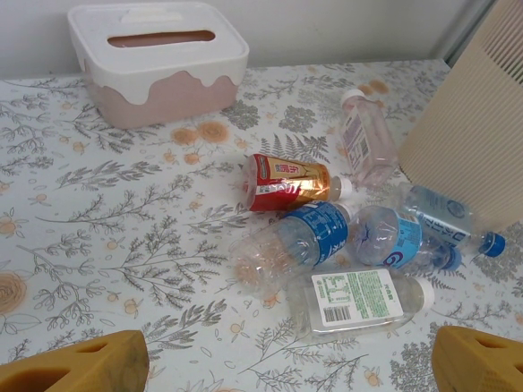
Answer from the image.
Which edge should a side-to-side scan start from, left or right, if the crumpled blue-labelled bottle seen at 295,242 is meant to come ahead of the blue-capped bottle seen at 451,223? left
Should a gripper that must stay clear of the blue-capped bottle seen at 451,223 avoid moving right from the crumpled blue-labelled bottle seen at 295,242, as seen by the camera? yes
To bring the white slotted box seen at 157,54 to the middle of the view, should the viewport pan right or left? left
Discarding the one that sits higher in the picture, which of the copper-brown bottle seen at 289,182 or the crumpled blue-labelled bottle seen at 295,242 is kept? the crumpled blue-labelled bottle
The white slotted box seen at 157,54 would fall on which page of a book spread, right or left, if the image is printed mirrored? right
